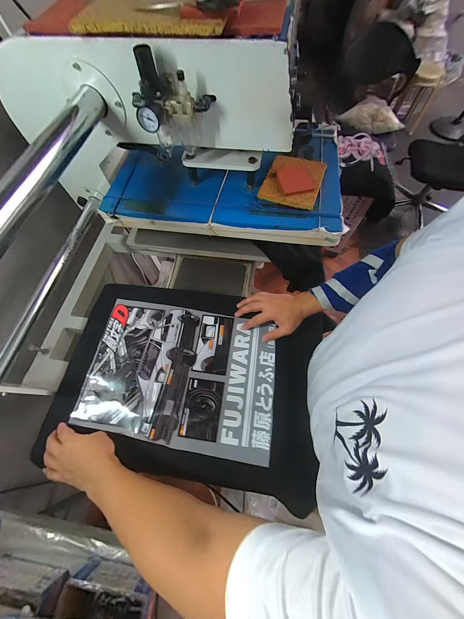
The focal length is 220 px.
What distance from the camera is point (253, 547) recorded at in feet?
0.639

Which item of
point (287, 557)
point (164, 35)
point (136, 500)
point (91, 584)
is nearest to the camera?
point (287, 557)

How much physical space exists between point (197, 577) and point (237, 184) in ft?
2.204

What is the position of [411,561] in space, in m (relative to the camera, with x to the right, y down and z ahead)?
(0.107, 0.150, 0.132)

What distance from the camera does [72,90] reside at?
17.58 inches

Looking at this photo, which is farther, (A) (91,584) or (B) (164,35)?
(A) (91,584)

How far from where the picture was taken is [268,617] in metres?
0.160

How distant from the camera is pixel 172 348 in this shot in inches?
20.77

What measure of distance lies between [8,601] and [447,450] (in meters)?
0.753

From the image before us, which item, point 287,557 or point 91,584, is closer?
point 287,557

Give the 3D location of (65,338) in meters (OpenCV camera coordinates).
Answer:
(-0.530, 0.093, 0.705)

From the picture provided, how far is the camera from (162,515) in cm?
26.9

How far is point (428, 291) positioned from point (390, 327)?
47mm

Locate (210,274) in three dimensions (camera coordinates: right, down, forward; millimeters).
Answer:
(-76, -124, 778)

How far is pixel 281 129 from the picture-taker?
0.481 metres

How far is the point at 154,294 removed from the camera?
1.932 ft

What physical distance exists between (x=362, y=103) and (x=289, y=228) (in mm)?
1589

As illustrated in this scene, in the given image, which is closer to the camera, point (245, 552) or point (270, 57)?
point (245, 552)

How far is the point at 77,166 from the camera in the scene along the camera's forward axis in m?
0.602

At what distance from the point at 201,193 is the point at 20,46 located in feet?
1.272

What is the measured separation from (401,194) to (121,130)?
2281mm

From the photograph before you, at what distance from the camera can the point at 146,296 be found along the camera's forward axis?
587mm

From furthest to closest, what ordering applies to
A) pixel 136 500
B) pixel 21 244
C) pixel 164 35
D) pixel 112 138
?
pixel 21 244, pixel 112 138, pixel 164 35, pixel 136 500
